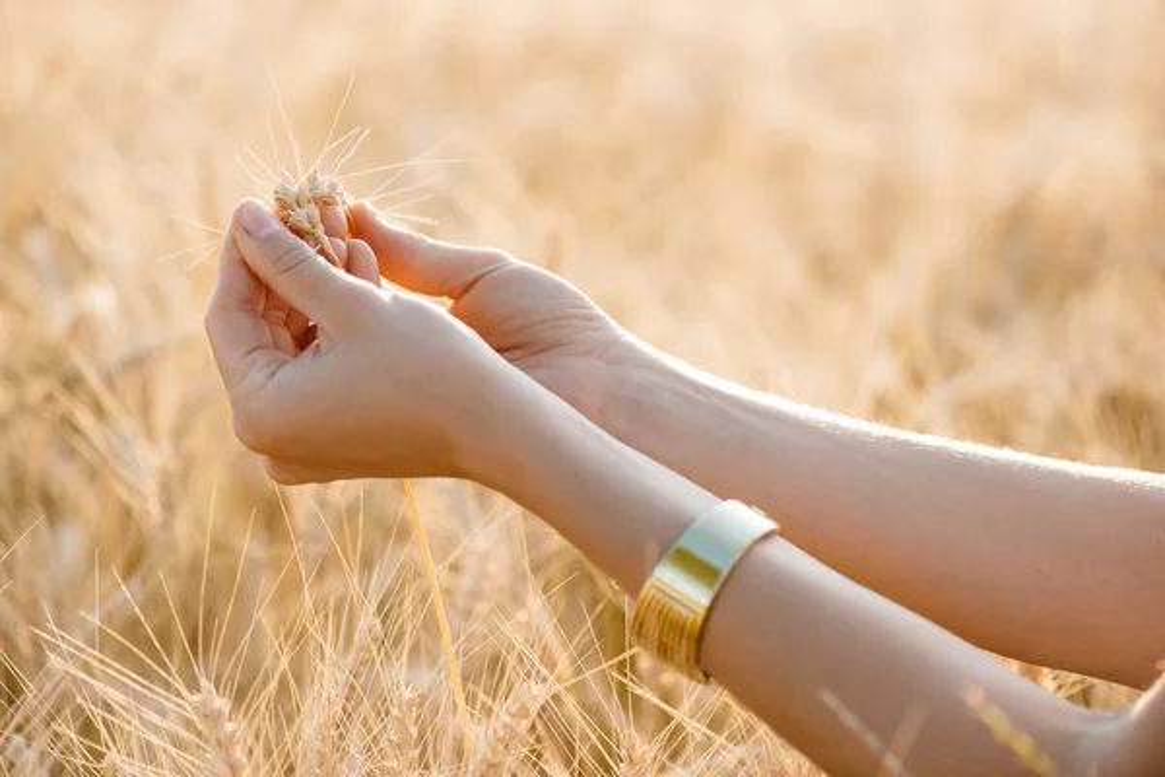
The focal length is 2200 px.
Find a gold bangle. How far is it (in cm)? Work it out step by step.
Pixel: (694, 583)
Edges: (653, 651), (742, 504)
Size in the image = sqrt((742 - 653)^2 + (651 - 504)^2) = 172 px
Real size: about 6.0 cm
Depth = focal length * real size / size in the image = 2200 * 6.0 / 172 = 76.7 cm
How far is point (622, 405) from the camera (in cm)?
97.2
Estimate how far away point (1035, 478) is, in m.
0.92
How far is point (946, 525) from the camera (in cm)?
92.6
